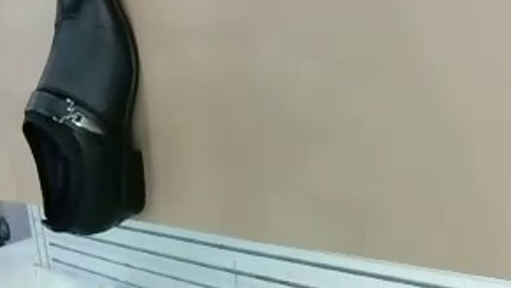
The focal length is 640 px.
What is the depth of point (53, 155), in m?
0.606
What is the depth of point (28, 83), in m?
0.764
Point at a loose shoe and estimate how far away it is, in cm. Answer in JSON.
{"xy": [86, 102], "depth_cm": 58.3}
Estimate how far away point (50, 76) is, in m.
0.600
